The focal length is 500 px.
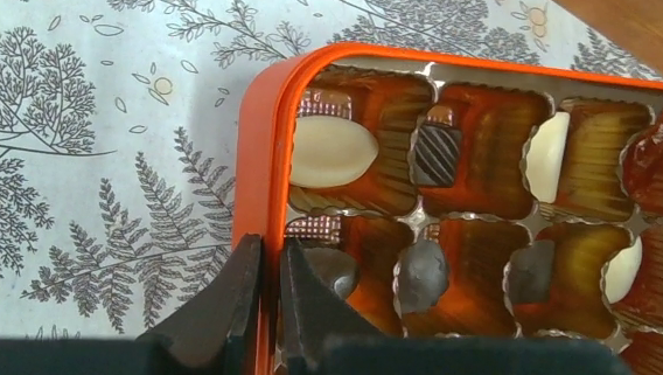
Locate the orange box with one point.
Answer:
[255,167]

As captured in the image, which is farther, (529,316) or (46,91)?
(529,316)

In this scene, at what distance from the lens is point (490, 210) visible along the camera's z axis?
0.659 feet

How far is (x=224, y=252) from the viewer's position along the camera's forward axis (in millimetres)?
210

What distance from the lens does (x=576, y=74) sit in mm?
173

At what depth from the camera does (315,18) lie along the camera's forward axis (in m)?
0.23

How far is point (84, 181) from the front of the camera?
191mm

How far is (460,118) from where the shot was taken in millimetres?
198

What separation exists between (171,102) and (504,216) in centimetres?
14.2

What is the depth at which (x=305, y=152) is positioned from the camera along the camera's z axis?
16.8cm

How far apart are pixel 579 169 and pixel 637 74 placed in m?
0.13

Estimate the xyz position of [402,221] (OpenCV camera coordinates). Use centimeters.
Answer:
(2.5, 1.2, 18.3)

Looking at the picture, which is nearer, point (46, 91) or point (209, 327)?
point (209, 327)

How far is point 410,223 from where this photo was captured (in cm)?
18.3

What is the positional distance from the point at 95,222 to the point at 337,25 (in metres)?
0.14

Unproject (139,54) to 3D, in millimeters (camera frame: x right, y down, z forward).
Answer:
(-81, -56, 203)

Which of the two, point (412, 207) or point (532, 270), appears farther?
point (532, 270)

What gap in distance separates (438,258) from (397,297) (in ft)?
0.07
